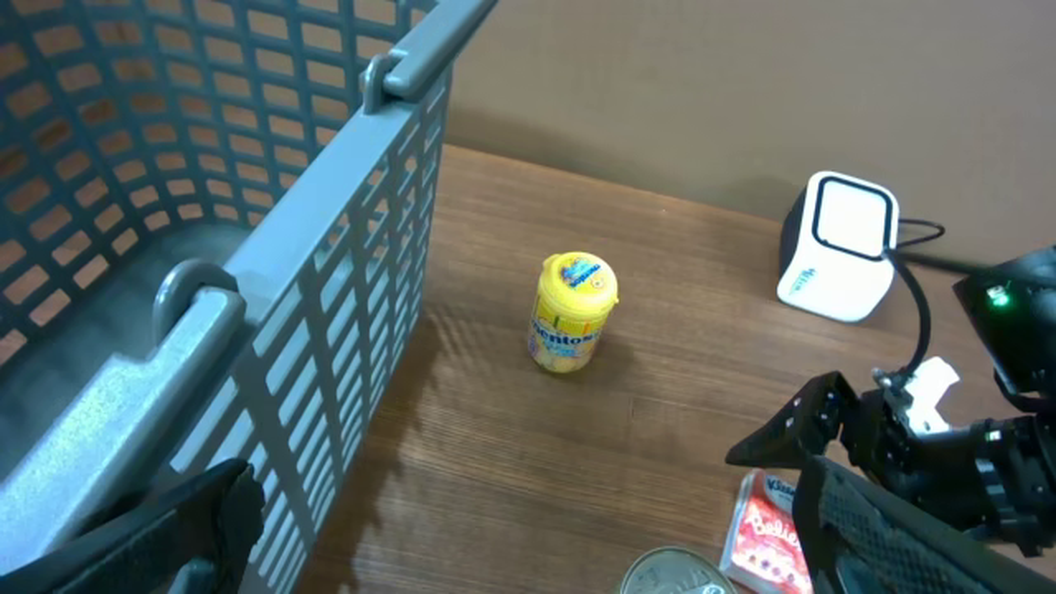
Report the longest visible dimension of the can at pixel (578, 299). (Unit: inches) around 3.8in
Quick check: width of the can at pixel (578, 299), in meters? around 0.052m
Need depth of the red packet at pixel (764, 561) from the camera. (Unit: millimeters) around 332mm
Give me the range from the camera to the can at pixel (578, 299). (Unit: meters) around 0.372m
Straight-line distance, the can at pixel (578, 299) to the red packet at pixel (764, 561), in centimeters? around 20.4cm
